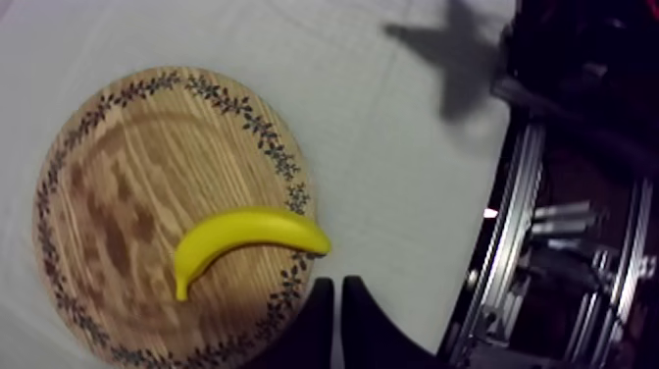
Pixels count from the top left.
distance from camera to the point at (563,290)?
Roughly 38.0 centimetres from the viewpoint.
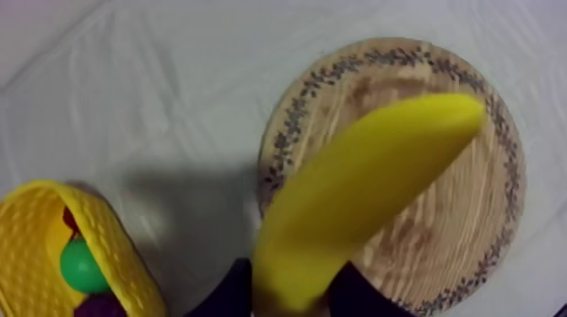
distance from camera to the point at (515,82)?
Roughly 34.0 centimetres from the viewpoint.
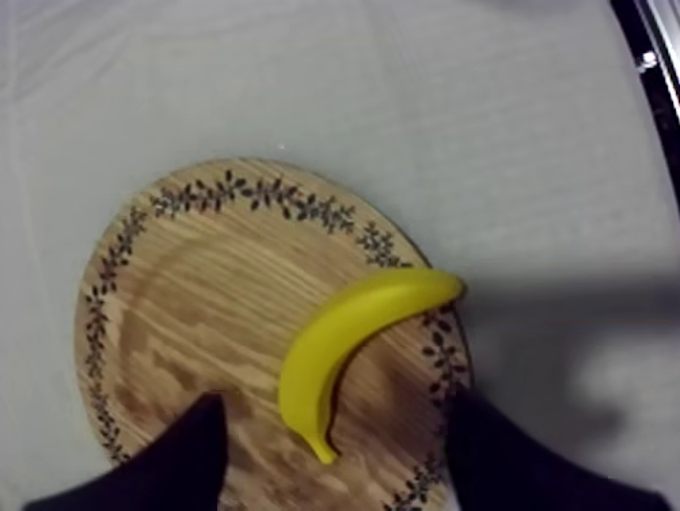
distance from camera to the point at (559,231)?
Roughly 29.9 centimetres from the viewpoint.
